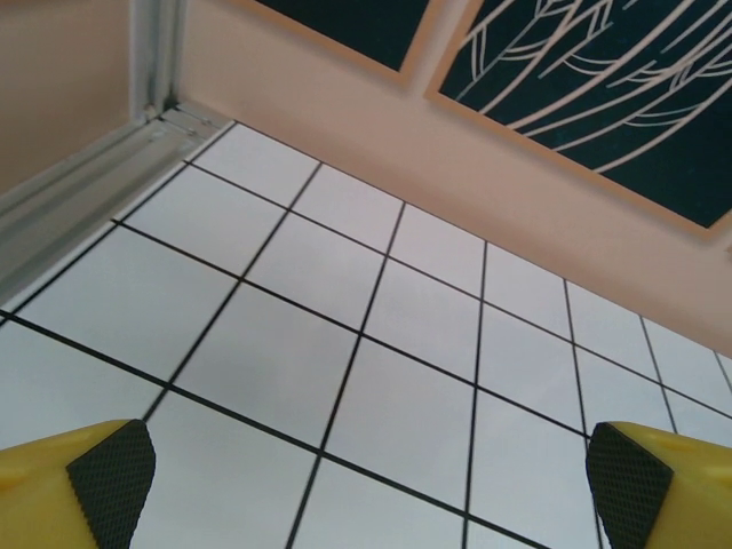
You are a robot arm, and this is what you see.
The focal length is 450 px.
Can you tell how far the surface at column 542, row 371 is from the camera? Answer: 39 cm or so.
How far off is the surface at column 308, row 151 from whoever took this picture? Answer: Roughly 50 cm.
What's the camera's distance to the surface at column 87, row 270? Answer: Looks like 30 cm.
